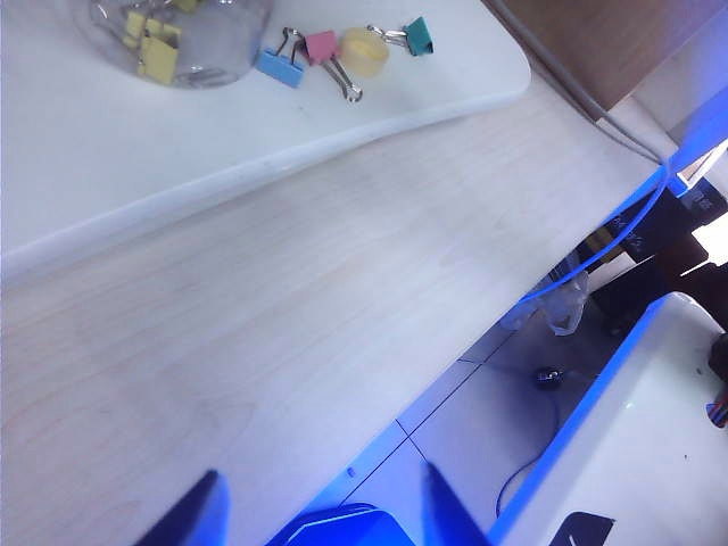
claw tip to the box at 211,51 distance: 27 centimeters
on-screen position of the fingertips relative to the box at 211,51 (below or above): below
